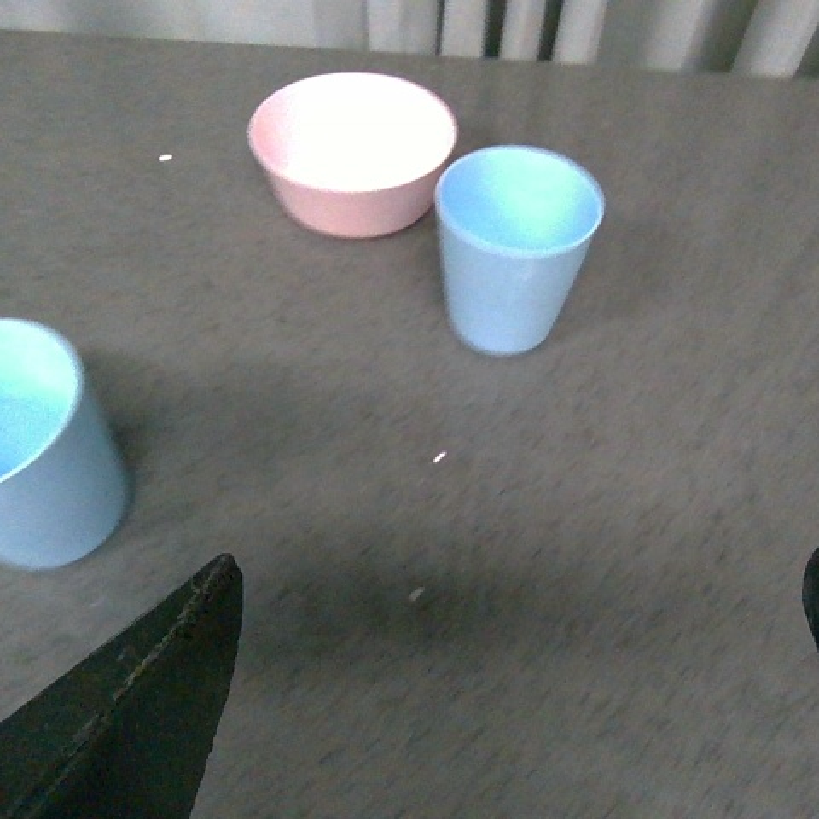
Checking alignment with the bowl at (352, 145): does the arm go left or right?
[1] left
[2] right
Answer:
1
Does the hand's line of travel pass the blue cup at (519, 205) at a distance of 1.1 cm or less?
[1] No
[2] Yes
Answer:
1
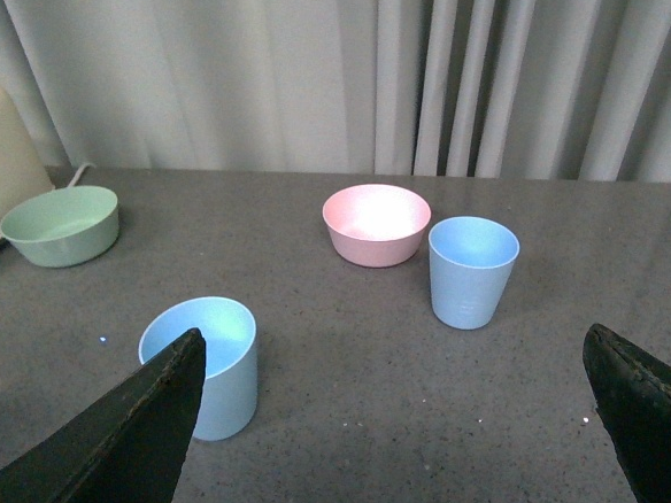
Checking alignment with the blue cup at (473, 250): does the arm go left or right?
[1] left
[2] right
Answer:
2
